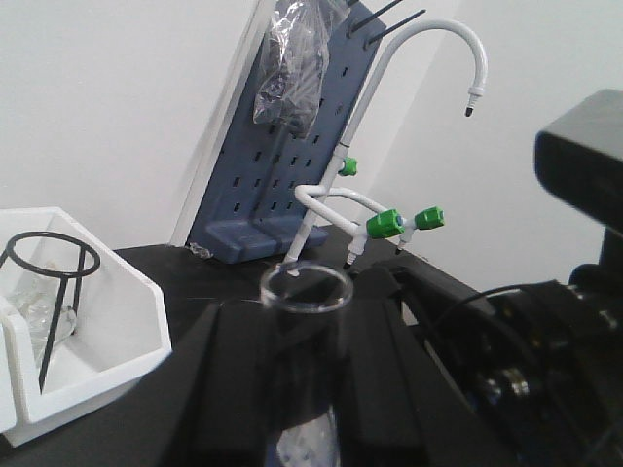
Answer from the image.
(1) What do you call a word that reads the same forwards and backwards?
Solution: A word that reads the same in both directions is called a palindrome.
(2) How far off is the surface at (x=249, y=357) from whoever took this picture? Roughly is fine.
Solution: 9 cm
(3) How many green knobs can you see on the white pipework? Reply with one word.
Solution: Three
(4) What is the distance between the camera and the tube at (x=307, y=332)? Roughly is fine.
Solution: 9 cm
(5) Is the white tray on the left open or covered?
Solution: Open at the top
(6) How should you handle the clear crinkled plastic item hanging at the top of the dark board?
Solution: Pinch it gently and lift it slowly, since thin plastic can snag or tear.
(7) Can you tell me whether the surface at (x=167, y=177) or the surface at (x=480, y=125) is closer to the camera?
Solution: The surface at (x=167, y=177)
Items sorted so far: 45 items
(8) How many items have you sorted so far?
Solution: 45 items
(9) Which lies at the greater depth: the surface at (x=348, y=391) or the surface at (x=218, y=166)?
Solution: The surface at (x=218, y=166)
